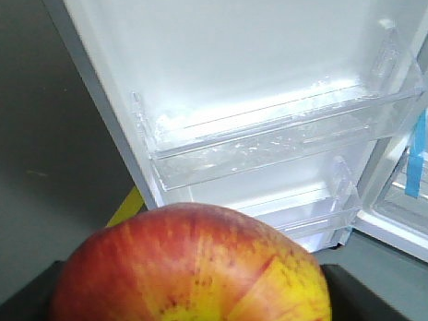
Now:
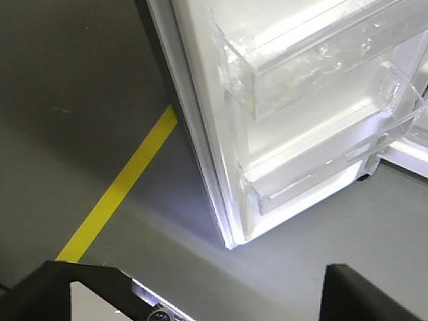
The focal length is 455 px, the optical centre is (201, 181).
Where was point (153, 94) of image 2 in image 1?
hidden
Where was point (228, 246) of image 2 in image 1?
hidden
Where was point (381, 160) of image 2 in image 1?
[353, 230]
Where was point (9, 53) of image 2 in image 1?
out of view
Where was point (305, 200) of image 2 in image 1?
hidden
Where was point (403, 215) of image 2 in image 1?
[377, 284]
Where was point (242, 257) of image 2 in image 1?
out of view
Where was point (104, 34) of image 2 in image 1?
[84, 98]
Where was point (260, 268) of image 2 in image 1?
out of view
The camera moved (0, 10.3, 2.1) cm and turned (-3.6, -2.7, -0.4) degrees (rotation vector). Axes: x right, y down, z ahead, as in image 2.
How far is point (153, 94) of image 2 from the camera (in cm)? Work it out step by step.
In image 1: hidden, so can't triangulate
Depth ≈ 131.7 cm
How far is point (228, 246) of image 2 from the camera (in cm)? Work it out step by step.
In image 1: hidden, so can't triangulate
Depth ≈ 105.9 cm
